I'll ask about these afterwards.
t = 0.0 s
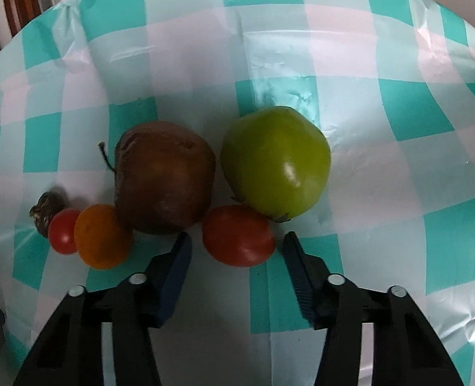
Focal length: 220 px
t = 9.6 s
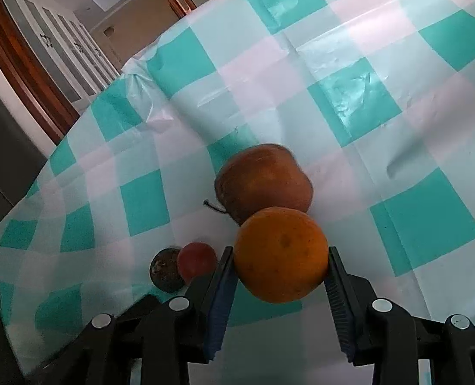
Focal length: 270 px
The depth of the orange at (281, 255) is 9.9 centimetres.
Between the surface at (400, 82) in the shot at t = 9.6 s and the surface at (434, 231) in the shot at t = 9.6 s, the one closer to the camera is the surface at (434, 231) in the shot at t = 9.6 s.
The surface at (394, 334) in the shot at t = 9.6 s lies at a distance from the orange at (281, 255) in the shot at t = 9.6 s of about 5.2 centimetres.
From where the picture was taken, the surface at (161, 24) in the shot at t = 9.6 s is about 325.1 centimetres away.
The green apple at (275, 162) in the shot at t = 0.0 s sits 9.8 centimetres from the camera.
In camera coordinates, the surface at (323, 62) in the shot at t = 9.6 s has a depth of 18.6 centimetres.
